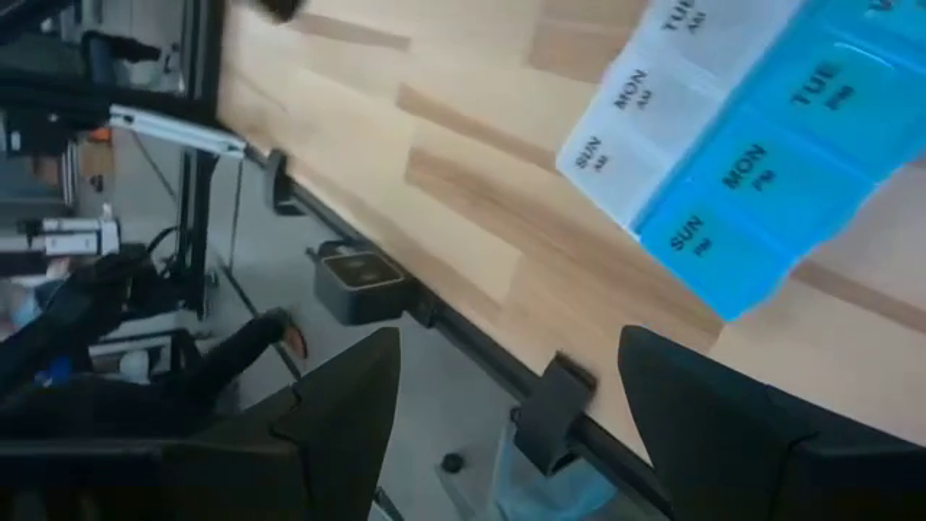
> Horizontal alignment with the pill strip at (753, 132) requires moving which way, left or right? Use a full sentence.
With respect to the fingers, the pill strip at (753, 132) is located on the right.
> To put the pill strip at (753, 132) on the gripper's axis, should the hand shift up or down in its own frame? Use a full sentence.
For pointing at the pill strip at (753, 132), the required vertical shift in the tool frame is up.
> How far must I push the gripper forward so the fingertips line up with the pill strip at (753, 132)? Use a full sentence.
Only counting the approach direction, the pill strip at (753, 132) is forward of the fingertip plane by 4.9 cm.
